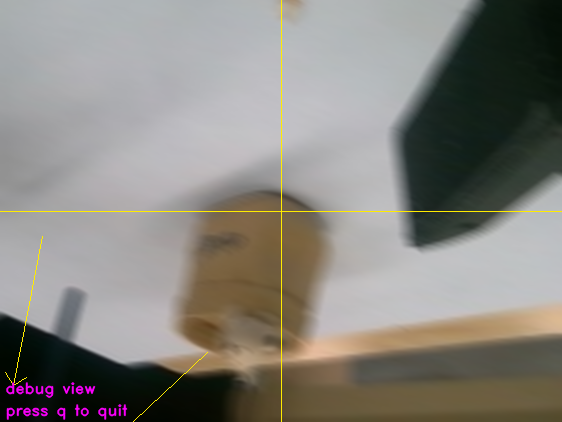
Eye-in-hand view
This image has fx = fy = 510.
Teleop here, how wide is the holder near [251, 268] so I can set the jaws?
Approx. 7.6 centimetres
